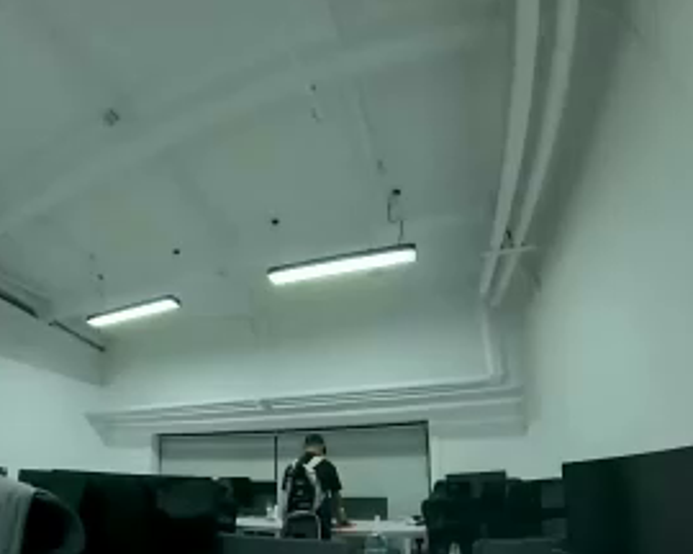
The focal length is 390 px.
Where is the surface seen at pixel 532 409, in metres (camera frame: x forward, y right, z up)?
(3.736, 1.897, -1.193)

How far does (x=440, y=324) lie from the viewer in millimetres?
4203

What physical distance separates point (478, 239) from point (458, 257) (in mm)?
298

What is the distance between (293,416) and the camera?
4162 mm

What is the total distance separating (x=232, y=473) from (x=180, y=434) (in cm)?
96.1

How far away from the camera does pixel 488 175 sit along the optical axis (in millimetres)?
3300

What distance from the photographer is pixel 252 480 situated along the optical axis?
3984 millimetres

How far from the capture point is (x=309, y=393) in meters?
3.786

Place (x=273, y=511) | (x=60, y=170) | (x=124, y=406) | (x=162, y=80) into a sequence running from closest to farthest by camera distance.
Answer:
(x=162, y=80), (x=60, y=170), (x=273, y=511), (x=124, y=406)

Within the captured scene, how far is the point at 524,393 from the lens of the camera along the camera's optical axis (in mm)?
3915

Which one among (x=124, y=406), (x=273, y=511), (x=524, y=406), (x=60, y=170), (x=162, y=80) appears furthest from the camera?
(x=124, y=406)

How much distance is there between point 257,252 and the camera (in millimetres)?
3864

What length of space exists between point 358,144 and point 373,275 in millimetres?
1606

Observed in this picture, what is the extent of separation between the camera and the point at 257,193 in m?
3.226

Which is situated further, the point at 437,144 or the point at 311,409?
the point at 311,409

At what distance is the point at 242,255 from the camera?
12.635 ft

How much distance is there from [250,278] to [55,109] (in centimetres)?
247.9

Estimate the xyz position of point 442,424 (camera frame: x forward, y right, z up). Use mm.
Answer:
(4027, 1083, -1503)

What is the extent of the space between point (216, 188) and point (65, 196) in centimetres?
123.7

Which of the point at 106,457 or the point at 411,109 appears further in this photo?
the point at 106,457

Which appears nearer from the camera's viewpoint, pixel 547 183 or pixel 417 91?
pixel 417 91

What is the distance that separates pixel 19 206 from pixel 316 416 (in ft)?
12.149

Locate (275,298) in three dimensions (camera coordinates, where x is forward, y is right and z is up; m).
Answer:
(4.481, -0.802, -0.238)
